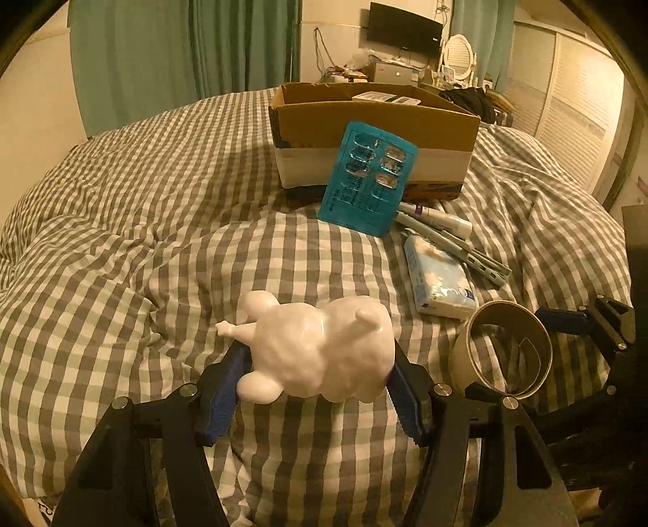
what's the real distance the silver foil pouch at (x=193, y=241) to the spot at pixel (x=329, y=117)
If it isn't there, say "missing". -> missing
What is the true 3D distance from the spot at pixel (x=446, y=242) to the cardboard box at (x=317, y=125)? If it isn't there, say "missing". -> Approximately 6.0 in
